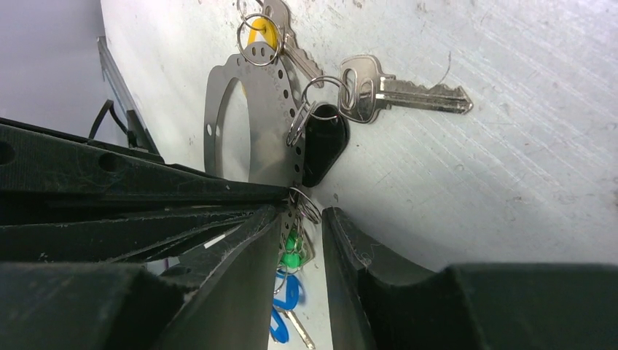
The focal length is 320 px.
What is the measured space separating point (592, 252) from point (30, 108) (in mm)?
783

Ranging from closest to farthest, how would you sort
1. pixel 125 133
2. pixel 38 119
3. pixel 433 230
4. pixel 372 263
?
pixel 372 263 < pixel 433 230 < pixel 125 133 < pixel 38 119

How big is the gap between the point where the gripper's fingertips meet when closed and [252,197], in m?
0.024

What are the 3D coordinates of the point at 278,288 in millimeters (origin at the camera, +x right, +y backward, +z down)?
(-20, -215, 78)

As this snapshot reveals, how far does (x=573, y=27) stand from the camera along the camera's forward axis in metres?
0.069

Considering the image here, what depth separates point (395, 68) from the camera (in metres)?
0.107

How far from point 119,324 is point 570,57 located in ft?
0.319

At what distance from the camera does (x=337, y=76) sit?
0.129 meters

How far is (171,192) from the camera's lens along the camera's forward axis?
0.441 feet

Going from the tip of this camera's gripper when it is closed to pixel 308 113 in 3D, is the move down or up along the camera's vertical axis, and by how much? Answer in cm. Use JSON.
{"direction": "up", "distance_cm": 4.6}

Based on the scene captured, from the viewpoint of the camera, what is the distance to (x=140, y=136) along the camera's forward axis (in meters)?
0.449

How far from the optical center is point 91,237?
11.6 centimetres

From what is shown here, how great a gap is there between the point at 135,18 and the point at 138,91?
4.18 inches

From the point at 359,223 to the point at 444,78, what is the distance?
70 mm

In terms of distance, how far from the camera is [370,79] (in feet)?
0.379

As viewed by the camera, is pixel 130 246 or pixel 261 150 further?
pixel 261 150

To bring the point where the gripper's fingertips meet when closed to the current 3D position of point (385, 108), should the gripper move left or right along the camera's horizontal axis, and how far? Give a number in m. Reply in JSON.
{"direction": "right", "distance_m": 0.031}

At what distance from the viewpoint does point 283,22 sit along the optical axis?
0.483 feet

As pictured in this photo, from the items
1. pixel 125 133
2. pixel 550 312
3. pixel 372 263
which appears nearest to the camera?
pixel 550 312

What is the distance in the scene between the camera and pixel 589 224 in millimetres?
75

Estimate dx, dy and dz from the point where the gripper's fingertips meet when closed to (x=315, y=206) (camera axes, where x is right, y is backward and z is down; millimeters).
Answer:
(7, -13, -2)

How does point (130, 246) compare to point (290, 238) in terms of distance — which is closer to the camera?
point (130, 246)

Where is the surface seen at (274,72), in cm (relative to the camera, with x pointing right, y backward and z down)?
(-1.6, -15.8, -5.1)

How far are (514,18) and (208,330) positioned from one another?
9.8 centimetres

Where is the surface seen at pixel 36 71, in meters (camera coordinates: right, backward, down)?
(-0.469, -0.543, -0.180)

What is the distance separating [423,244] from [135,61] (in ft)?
1.386

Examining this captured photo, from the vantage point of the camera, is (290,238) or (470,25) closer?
(470,25)
